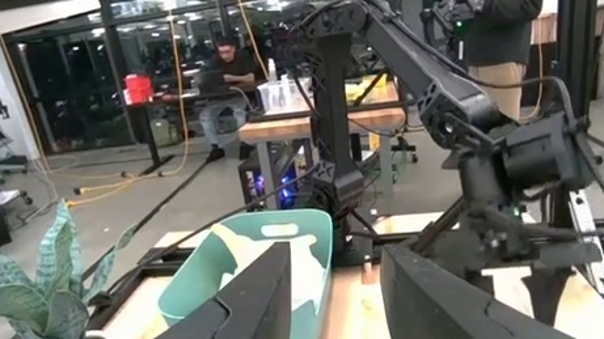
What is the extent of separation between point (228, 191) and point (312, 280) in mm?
3297

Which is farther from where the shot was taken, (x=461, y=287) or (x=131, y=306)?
(x=131, y=306)

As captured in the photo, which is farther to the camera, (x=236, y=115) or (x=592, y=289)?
(x=236, y=115)

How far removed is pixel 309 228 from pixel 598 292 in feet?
1.35

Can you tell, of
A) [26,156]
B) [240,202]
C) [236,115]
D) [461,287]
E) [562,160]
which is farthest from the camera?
[26,156]

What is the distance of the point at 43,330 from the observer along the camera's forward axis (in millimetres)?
428

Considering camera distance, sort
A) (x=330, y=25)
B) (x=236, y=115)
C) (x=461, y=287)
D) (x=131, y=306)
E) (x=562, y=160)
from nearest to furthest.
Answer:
(x=461, y=287)
(x=562, y=160)
(x=330, y=25)
(x=131, y=306)
(x=236, y=115)

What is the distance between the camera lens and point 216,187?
3.94 meters

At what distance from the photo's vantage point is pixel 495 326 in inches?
2.46

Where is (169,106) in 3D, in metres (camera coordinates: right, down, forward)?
(-1.446, -0.682, 4.665)

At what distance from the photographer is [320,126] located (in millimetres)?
667

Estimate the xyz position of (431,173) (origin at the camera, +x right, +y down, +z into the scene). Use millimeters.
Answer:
(1028, 34, 3369)

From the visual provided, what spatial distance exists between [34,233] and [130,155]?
6.023 feet

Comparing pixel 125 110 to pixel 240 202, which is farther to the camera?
pixel 125 110

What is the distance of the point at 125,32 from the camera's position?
4732 mm

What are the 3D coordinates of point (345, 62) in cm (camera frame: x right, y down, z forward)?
(6.2, -15.5, 62.3)

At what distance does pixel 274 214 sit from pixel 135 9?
469.5 centimetres

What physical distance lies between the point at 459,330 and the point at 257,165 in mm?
2540

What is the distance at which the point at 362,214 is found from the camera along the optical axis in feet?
2.71

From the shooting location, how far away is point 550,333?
6.1 cm

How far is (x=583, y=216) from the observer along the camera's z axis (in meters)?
0.62

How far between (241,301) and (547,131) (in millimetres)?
431

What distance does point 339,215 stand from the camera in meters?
0.71
